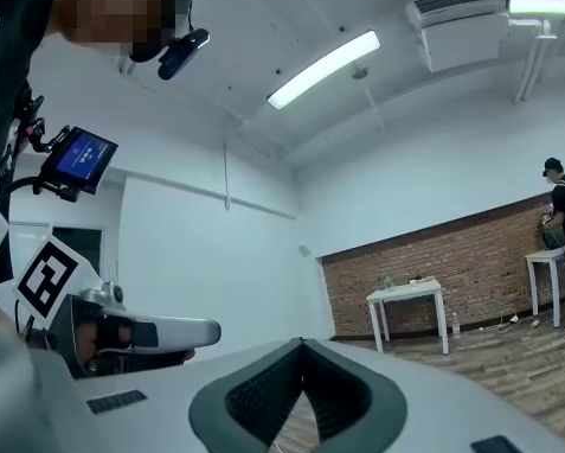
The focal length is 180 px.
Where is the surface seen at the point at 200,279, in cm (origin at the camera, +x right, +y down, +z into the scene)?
(-76.8, 47.0, 155.4)

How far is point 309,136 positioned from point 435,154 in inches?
73.72

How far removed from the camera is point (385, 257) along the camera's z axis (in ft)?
7.265

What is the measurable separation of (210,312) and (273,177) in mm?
2145

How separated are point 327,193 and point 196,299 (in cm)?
237.5

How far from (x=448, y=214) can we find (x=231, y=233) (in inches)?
102.24

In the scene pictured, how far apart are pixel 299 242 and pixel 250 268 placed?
3.552 ft

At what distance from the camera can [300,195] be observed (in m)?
3.229

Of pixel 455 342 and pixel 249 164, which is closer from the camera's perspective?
pixel 455 342

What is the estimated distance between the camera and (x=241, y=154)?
2.491 metres

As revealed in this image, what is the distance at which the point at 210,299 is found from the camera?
1542 mm

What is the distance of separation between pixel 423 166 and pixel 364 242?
132.9 centimetres

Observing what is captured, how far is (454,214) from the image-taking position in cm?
160.4

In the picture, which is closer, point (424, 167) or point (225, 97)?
point (424, 167)

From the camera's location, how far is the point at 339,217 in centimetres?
265.3

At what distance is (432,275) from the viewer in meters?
1.748

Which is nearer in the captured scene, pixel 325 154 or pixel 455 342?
pixel 455 342

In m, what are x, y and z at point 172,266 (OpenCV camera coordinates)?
(-0.957, 0.315, 1.410)

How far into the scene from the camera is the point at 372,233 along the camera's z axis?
227.8 cm

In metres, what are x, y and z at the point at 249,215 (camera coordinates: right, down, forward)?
(-0.420, -0.145, 2.275)

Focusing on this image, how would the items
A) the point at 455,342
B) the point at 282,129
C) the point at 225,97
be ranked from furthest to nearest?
the point at 282,129
the point at 225,97
the point at 455,342

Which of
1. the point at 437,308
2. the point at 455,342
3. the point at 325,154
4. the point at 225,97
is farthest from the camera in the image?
the point at 325,154

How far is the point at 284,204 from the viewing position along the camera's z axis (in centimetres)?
287.0
